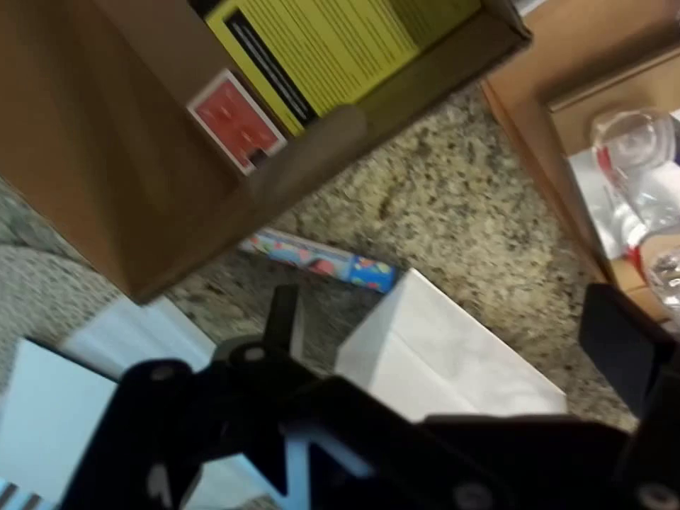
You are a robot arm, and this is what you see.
Query: Give me the range from the camera to the low box seen at (x=535, y=141).
Result: about 525 mm
Query: What distance separates the counter seen at (x=458, y=191) from the camera?
Result: about 569 mm
Query: Quick one: the point at (x=188, y=276) nearer the lens than the point at (x=151, y=201)?
Result: yes
Query: Tell me how far into the scene the point at (x=217, y=204) sits, measured from the camera.
Result: about 520 mm
Query: Tell me the distance between the camera and the point at (x=236, y=148).
Result: about 563 mm
Query: How far is the point at (x=535, y=217) from where the picture was taken?
Result: about 569 mm
